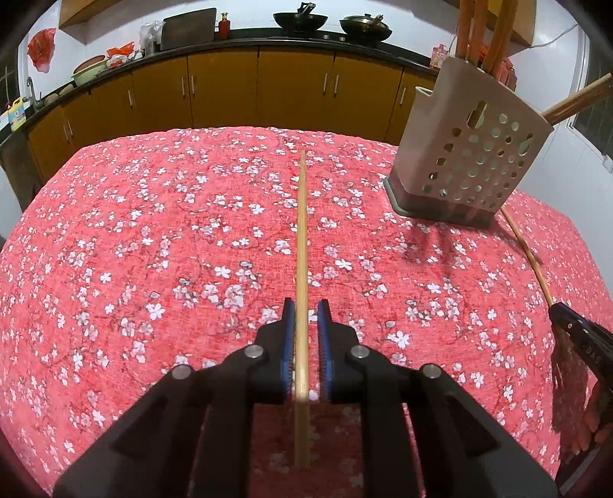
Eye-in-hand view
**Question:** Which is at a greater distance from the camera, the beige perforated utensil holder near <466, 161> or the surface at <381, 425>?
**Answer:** the beige perforated utensil holder near <466, 161>

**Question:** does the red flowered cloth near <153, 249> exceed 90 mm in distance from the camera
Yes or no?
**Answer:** yes

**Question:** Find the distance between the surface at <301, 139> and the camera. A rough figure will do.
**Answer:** ~265 mm

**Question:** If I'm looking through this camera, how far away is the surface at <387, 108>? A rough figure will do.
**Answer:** ~1092 mm

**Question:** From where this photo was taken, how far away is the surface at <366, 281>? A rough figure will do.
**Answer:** ~147 mm

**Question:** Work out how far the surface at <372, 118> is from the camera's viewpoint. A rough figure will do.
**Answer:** ~1147 mm

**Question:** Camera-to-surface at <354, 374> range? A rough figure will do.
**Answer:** ~70 mm

